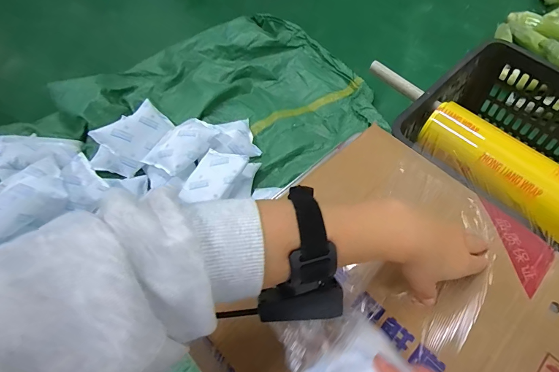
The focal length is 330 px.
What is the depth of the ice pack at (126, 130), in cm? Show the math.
Opposite edges: (148, 99), (102, 145)
Physical size ~ 14.3 cm
Size in the image = sqrt((148 - 102)**2 + (145 - 99)**2) = 65 px
Depth = focal length * physical size / size in the image = 330 * 14.3 / 65 = 72.6 cm
